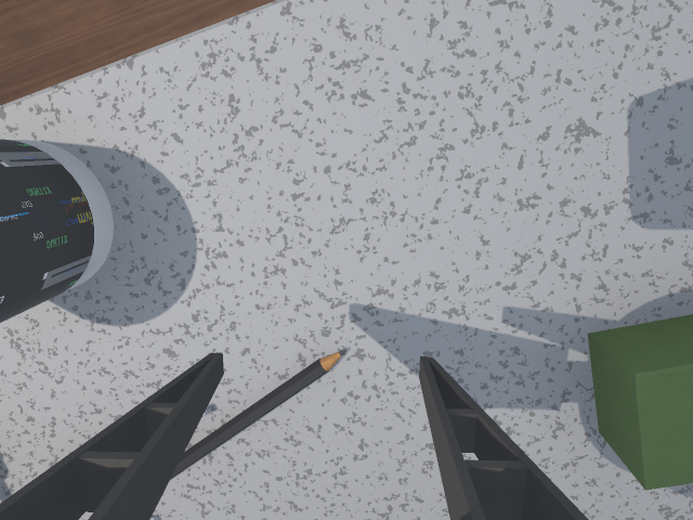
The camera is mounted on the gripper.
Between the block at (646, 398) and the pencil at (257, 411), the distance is 159 mm.
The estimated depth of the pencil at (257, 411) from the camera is 217 mm.
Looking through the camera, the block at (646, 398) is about 171 mm away.
